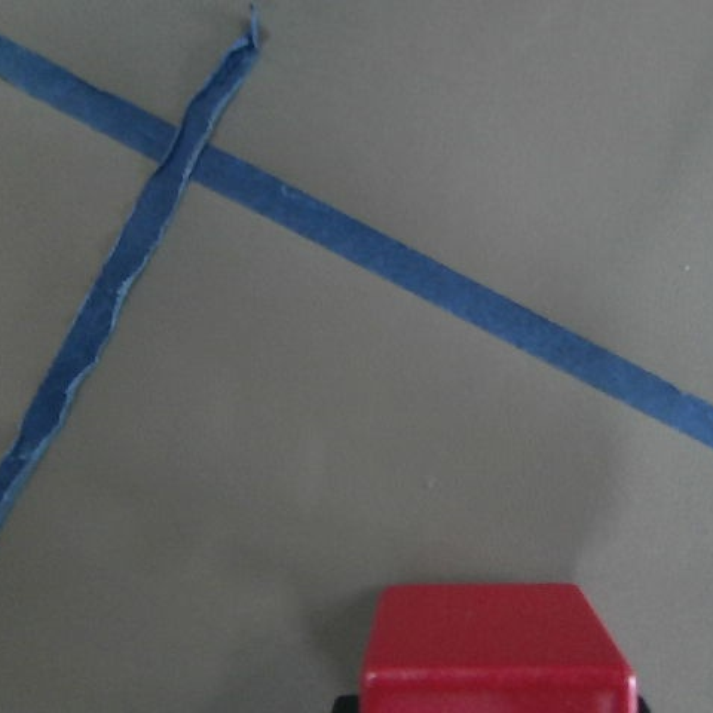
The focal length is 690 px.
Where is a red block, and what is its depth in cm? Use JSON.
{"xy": [452, 646], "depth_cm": 13.9}
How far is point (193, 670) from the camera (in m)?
0.17
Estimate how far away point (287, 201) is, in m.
0.17
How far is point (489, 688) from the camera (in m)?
0.13
